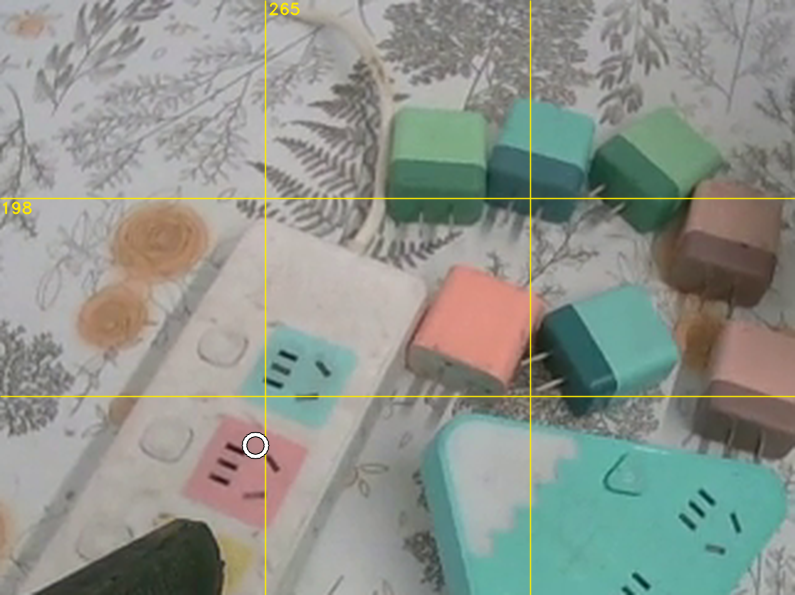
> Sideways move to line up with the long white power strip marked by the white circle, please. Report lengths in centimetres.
9.3 centimetres to the left
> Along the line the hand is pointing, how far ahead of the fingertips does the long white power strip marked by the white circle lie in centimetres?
13.6 centimetres
